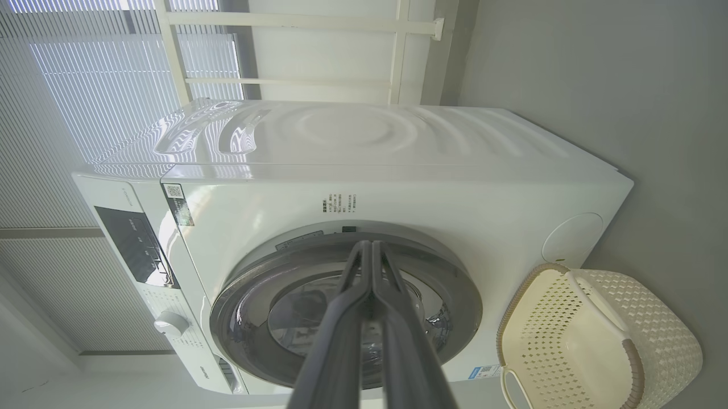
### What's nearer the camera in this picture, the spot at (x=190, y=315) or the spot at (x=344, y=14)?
the spot at (x=190, y=315)

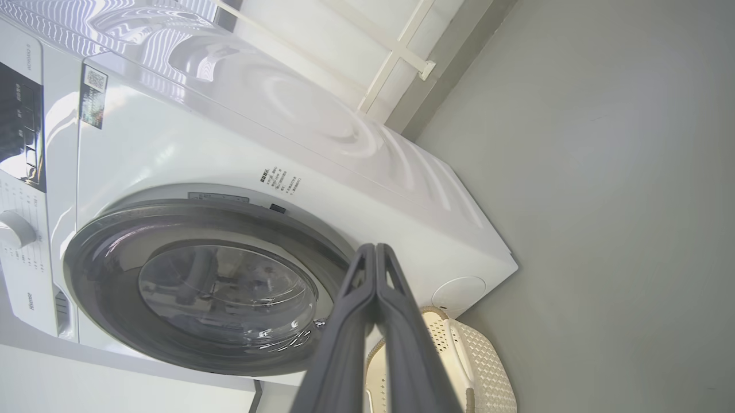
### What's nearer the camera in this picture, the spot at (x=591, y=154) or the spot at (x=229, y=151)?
the spot at (x=229, y=151)

